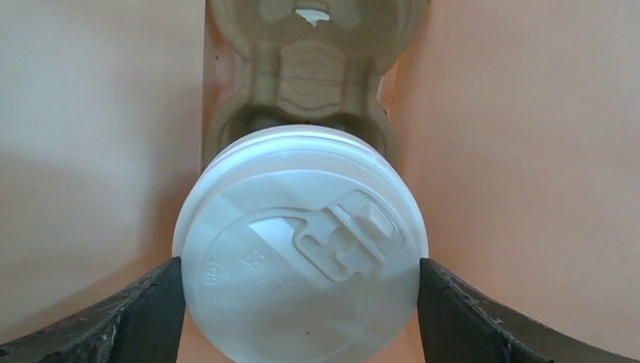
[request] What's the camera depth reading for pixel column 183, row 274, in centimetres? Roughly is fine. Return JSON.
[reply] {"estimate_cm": 14}
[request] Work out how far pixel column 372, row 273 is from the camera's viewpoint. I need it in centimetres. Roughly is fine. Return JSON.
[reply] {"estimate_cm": 14}
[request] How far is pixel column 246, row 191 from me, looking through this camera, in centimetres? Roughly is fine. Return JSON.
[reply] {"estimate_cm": 13}
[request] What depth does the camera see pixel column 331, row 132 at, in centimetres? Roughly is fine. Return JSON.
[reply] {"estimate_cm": 14}
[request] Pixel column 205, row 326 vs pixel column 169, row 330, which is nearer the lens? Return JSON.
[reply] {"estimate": "pixel column 169, row 330"}
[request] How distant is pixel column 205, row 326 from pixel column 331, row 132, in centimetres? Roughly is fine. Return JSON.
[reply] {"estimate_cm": 8}
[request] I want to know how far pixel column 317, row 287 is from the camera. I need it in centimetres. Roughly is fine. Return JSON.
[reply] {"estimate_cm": 14}
